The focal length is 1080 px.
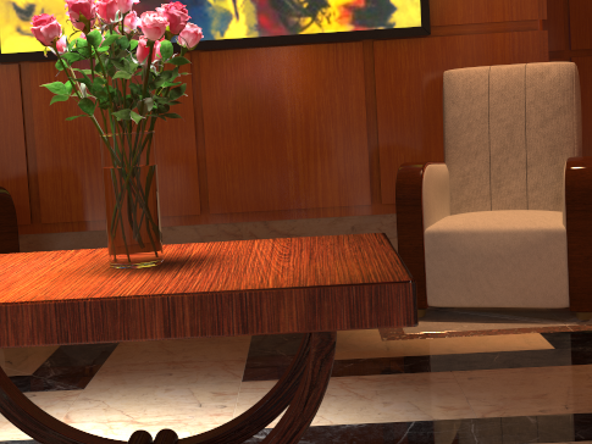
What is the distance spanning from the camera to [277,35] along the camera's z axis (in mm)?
4868

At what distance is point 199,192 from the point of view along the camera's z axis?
5.04m

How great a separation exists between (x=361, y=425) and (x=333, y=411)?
155 millimetres

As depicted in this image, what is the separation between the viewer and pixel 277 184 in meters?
5.01

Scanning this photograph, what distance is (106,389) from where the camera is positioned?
341 centimetres

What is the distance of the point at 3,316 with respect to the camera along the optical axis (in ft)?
6.42

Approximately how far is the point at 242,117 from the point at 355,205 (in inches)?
26.1

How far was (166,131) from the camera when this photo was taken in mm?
4989

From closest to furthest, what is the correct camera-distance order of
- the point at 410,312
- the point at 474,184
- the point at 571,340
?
1. the point at 410,312
2. the point at 571,340
3. the point at 474,184

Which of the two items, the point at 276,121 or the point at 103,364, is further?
the point at 276,121

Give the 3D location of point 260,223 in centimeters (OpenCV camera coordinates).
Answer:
(-17, 1, 507)

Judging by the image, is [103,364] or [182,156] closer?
[103,364]

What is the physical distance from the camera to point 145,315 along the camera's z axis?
196 cm

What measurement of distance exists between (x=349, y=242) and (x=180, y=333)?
671mm

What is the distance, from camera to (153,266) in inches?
90.9

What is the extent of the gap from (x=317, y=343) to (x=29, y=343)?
547 millimetres

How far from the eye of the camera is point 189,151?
5.00 metres

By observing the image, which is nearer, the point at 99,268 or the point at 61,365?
the point at 99,268

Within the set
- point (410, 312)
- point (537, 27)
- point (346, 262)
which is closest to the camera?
point (410, 312)

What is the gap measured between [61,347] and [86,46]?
6.92 feet

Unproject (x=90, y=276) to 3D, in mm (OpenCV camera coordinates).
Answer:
(-423, 112, 2221)

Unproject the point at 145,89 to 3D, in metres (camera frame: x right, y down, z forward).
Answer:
(-0.31, -0.27, 2.20)

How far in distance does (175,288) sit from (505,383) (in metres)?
1.53
